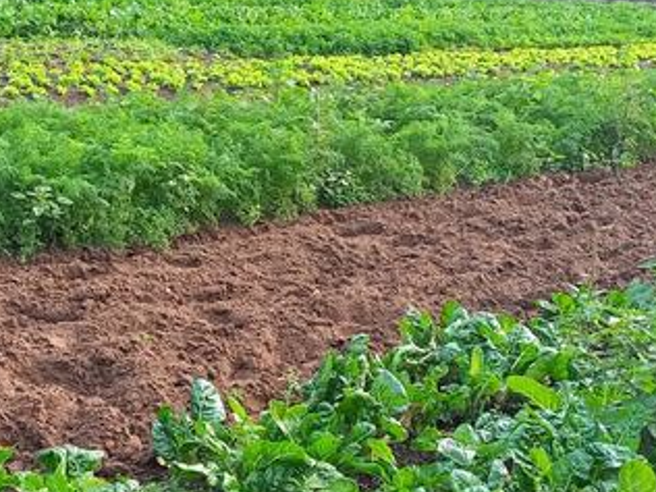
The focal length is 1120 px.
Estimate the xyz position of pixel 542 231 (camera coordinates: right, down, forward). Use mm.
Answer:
(1864, -118, 9929)

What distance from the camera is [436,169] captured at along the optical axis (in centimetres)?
1088

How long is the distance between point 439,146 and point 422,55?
9498mm

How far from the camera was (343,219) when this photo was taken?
9.65 metres

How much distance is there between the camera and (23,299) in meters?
6.97

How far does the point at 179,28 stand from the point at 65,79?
5424 mm

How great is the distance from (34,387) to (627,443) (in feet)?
9.87

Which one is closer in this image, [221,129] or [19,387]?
[19,387]

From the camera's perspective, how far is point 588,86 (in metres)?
14.1

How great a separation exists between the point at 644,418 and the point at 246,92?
33.1 ft

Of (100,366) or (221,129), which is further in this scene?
(221,129)

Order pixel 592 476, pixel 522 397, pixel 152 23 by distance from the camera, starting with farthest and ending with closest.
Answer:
pixel 152 23, pixel 522 397, pixel 592 476

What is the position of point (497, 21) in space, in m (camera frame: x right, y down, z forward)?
(3.82, -5.08, 26.21)

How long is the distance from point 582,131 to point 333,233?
4.48 m

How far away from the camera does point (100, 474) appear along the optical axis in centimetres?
510

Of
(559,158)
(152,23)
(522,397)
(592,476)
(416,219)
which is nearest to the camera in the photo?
(592,476)

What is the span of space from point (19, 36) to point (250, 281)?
1133 cm

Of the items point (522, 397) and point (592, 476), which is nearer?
point (592, 476)

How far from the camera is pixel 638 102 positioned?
13.3 meters

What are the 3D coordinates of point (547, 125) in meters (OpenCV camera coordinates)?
(2.34, -1.28, 12.30)

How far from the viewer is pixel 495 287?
8.31m

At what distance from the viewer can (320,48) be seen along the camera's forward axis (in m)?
19.3

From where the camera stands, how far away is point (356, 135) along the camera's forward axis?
1020cm
